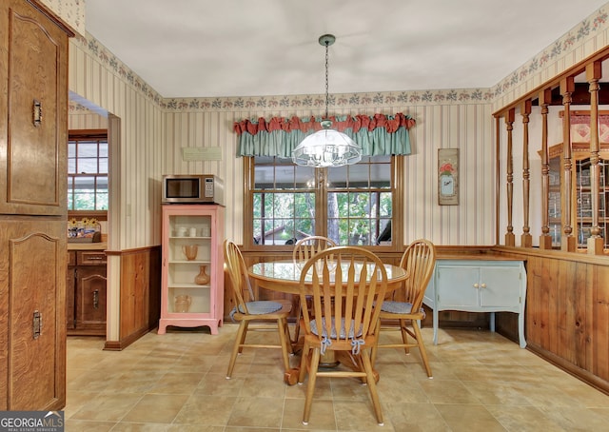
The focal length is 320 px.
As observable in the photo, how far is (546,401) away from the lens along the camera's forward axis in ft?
6.46

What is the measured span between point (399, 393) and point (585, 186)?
10.9ft

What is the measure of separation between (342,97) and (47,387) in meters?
3.45

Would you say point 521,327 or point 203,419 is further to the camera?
point 521,327

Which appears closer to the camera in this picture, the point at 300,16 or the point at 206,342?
the point at 300,16

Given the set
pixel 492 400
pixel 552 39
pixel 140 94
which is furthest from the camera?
pixel 140 94

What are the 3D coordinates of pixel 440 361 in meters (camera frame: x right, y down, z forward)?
(1.09, 1.16, 2.54)

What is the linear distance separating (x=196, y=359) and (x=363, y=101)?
10.1 ft

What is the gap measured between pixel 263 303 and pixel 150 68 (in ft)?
8.02

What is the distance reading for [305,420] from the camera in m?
1.73

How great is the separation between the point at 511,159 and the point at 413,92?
1239 millimetres

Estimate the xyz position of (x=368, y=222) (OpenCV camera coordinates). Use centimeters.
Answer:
(73, 7, 362)

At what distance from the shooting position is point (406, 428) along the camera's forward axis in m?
1.70

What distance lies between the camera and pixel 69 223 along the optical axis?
3.61m

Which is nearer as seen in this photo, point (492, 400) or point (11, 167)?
point (11, 167)

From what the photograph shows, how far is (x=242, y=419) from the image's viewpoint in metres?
1.78

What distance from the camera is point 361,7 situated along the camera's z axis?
2.18 m

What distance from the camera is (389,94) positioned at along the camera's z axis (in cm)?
356

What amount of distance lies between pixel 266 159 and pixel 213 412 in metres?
2.61

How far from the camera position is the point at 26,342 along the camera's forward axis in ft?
5.06

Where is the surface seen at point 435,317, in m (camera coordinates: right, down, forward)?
(1.20, 0.93, 2.90)

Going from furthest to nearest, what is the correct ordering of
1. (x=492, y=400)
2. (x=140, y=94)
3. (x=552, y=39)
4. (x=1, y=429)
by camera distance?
(x=140, y=94) → (x=552, y=39) → (x=492, y=400) → (x=1, y=429)

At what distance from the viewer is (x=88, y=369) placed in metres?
2.38
